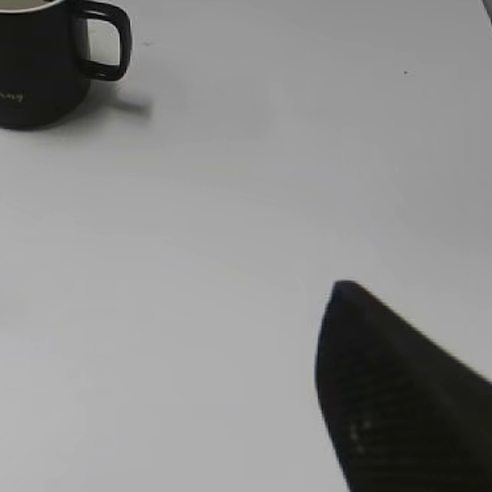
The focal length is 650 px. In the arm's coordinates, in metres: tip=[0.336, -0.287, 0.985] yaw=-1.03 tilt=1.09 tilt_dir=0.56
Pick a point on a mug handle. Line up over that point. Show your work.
Mug handle: at (89, 9)
Spot straight below the gripper: below the picture
Error right in the picture ~ -0.037 m
Error up in the picture ~ 0.276 m
Picture right, in the arm's axes = (cos(yaw), sin(yaw)) = (cos(-1.03), sin(-1.03)) = (0.515, -0.857)
Picture up, in the arm's axes = (-sin(yaw), cos(yaw)) = (0.857, 0.515)
Move = error right * picture right + error up * picture up = -0.037 * (0.515, -0.857) + 0.276 * (0.857, 0.515) = (0.217, 0.174) m
Target = tip + move = (0.336, -0.287) + (0.217, 0.174) = (0.553, -0.113) m
Distance to move = sqrt(0.217**2 + 0.174**2) = 0.278 m
Lined up already (within 0.02 m)? 0.278 >= 0.02, so no
